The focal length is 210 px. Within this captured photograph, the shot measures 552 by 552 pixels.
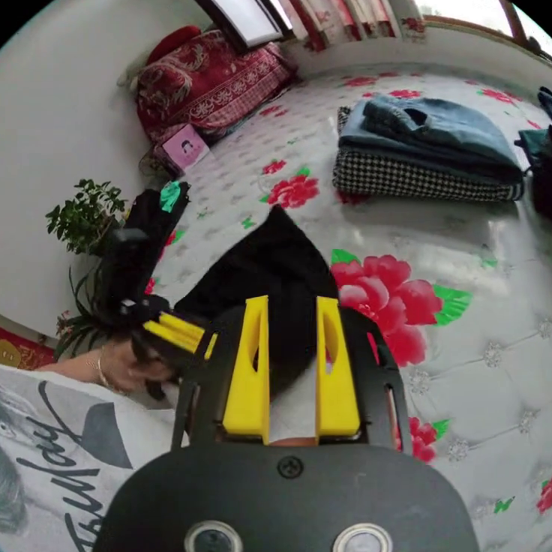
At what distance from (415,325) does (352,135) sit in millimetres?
344

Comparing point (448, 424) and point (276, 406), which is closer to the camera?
point (448, 424)

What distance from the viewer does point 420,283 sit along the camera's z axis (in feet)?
0.949

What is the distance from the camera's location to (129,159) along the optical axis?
1219mm

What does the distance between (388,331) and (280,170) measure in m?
0.577

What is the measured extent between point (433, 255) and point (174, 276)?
0.654 meters

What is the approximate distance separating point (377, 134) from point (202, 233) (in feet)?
1.787

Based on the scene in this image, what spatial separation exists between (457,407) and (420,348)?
0.335 ft

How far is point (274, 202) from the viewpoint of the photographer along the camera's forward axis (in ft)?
1.844

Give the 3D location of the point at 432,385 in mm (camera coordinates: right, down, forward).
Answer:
(212, 140, 212)

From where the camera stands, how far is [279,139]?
2.650 ft

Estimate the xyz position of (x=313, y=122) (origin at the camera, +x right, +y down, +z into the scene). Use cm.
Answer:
(15.3, -65.9, 77.8)

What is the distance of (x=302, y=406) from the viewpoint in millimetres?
275

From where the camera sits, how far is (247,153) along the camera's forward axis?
862 mm

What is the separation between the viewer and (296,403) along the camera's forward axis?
0.926 feet

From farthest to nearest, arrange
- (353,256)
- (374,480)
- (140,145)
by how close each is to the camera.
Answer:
(140,145) > (353,256) > (374,480)

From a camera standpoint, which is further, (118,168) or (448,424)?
(118,168)

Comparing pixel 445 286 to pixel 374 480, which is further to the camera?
pixel 445 286

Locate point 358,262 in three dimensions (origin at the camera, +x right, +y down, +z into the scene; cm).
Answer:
(14.6, -2.7, 35.8)

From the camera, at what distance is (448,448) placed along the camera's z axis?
0.510ft

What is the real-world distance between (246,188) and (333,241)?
40.5 cm

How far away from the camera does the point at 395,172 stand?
336 millimetres

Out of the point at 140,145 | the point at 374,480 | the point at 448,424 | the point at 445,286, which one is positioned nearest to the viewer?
the point at 374,480
